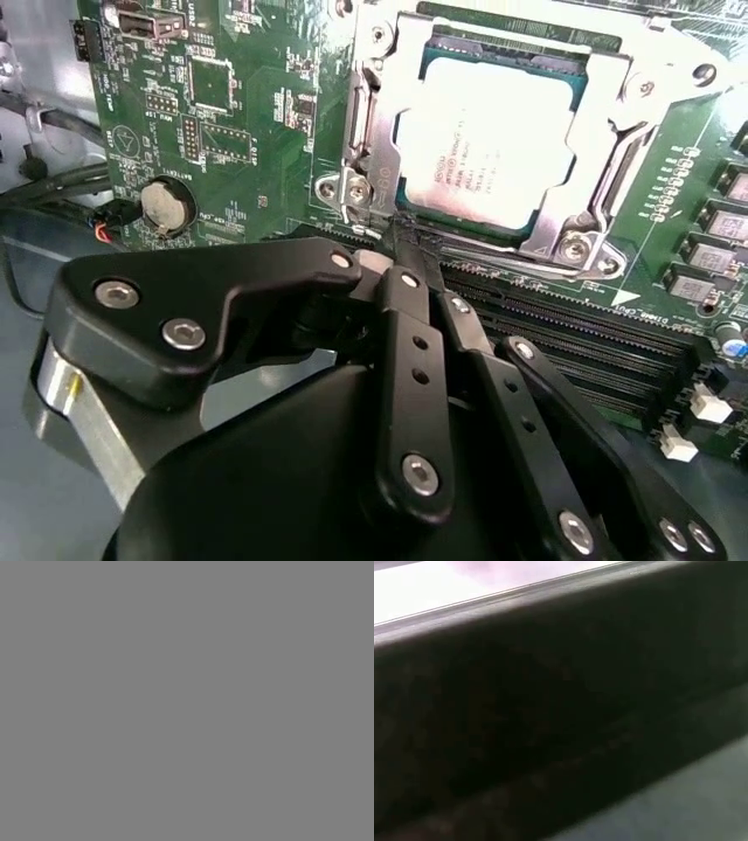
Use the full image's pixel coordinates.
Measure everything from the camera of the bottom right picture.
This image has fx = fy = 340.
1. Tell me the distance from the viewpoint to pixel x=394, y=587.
approx. 7.2 in
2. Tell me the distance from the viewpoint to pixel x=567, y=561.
approx. 8.8 in
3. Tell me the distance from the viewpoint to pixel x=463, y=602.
approx. 7.6 in
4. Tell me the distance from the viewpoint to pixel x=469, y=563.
approx. 7.9 in
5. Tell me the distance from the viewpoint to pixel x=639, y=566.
approx. 9.5 in
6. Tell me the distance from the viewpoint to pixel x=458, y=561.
approx. 7.8 in
